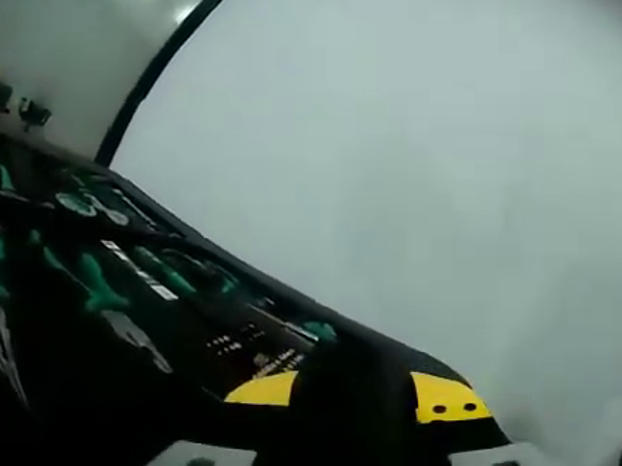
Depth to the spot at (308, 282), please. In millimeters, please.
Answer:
648 mm
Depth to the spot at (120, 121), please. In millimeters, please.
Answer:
893 mm
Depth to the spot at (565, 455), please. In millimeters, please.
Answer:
392 mm
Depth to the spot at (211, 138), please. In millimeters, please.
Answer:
779 mm
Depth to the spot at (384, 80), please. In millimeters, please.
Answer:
657 mm
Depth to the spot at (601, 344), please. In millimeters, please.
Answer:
420 mm
